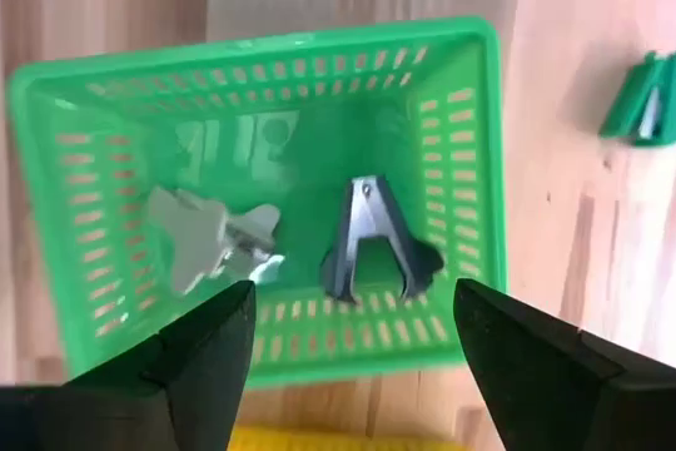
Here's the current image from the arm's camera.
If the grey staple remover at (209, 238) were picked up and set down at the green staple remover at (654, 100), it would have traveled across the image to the right.
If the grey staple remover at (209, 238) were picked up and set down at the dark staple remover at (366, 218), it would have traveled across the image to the right.
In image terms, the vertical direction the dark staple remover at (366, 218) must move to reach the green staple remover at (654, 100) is up.
